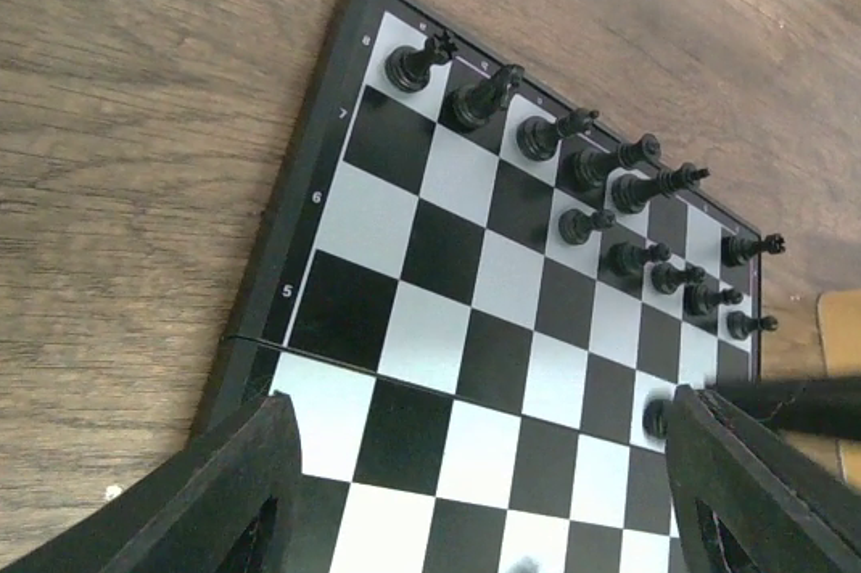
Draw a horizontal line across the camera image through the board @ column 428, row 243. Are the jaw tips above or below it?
below
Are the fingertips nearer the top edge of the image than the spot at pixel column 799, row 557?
yes
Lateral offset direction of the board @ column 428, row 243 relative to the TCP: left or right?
left
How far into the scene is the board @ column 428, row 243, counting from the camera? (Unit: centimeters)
22.7 cm
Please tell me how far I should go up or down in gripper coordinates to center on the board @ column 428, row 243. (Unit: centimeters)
3.8 cm down
